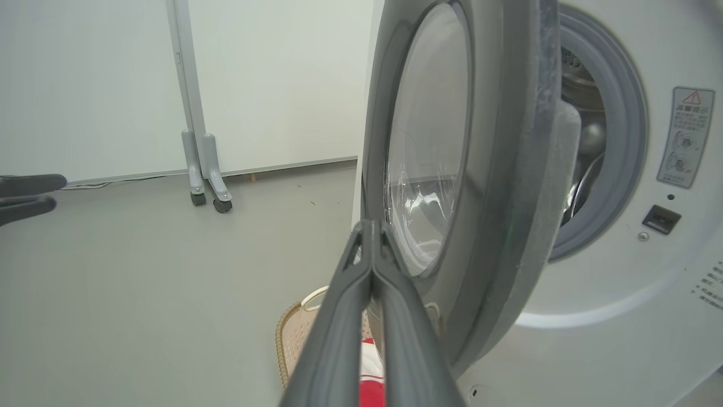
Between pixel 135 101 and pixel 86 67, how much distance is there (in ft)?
0.552

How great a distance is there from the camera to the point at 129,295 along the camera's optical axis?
690 millimetres

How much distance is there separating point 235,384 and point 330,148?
110.4 cm

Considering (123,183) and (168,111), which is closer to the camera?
(168,111)

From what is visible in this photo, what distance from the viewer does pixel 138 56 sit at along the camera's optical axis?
949 mm

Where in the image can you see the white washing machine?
[621,311]

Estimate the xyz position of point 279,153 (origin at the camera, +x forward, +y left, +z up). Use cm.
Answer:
(126.5, 37.2, 33.4)

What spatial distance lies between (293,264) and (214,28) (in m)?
0.905

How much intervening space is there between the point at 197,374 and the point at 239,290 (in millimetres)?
237

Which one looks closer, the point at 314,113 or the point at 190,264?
the point at 190,264

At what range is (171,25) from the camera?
0.943 metres

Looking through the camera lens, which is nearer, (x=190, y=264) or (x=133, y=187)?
(x=190, y=264)

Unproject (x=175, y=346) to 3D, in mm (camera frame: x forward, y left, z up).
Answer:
(582, 397, -260)

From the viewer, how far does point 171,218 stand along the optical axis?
1.027 meters

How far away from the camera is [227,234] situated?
96.3 centimetres

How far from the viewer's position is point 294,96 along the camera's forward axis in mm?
1192

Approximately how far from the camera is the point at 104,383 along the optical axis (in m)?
0.501

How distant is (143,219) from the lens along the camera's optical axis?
3.332 feet

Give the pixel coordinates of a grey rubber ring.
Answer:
(627, 170)
